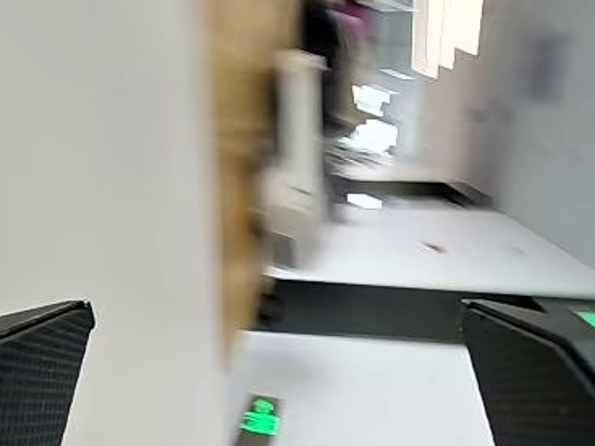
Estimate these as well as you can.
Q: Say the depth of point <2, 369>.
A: Estimated at 6.8 centimetres.
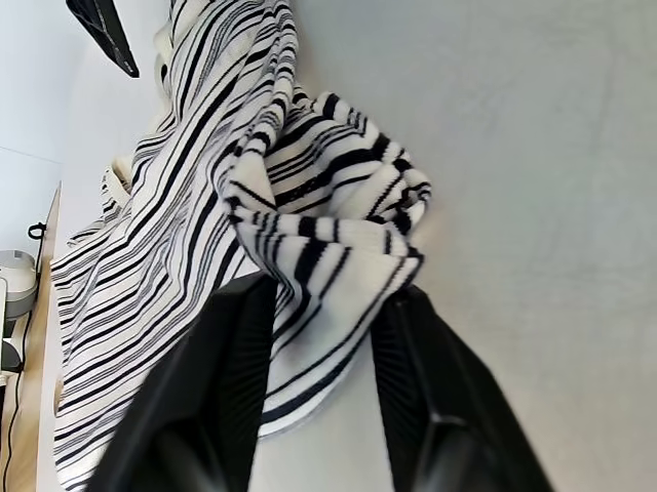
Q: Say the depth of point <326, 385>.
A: Estimated at 9.6 centimetres.
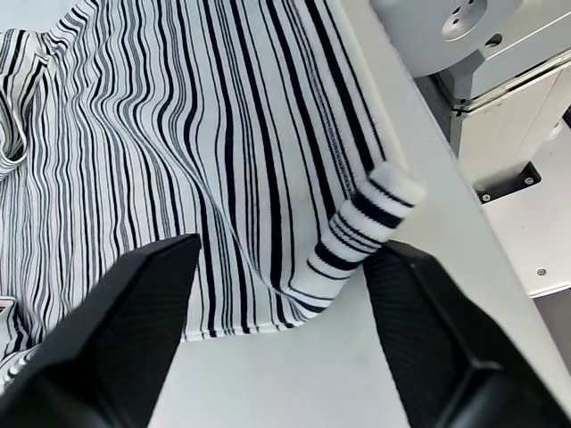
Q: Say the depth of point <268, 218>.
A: Estimated at 11.4 centimetres.
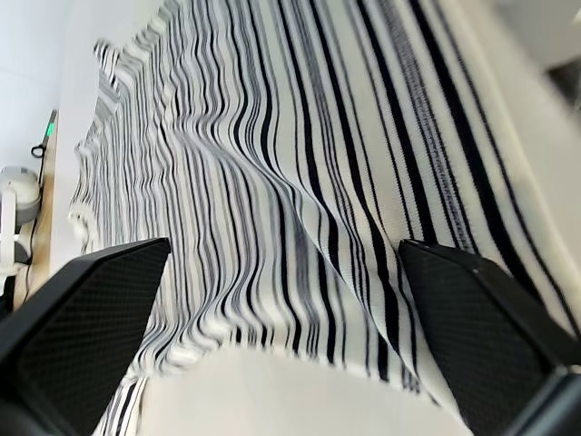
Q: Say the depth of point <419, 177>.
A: Estimated at 10.0 centimetres.
